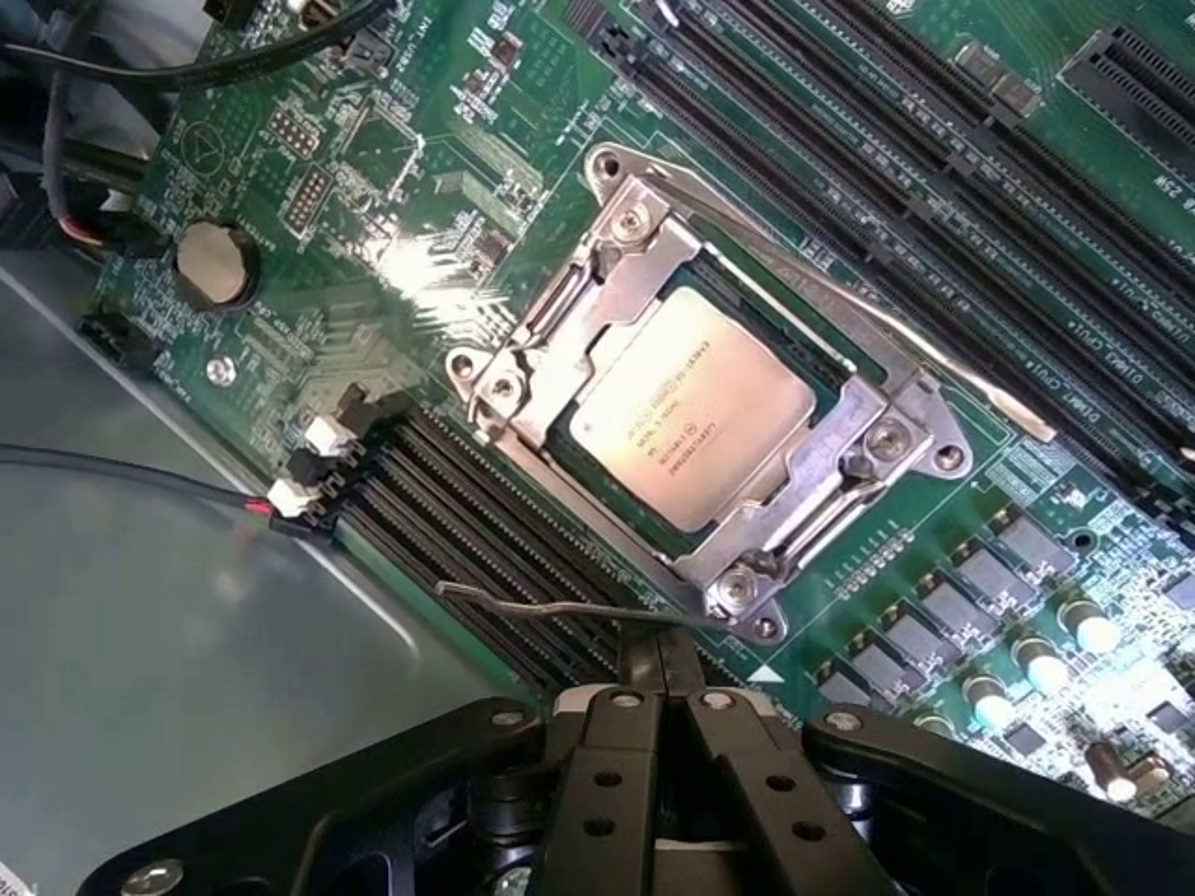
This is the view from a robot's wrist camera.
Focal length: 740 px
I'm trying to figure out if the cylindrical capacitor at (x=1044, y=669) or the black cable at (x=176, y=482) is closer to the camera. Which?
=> Comparing the cylindrical capacitor at (x=1044, y=669) and the black cable at (x=176, y=482), the smaller distance from the camera belongs to the cylindrical capacitor.
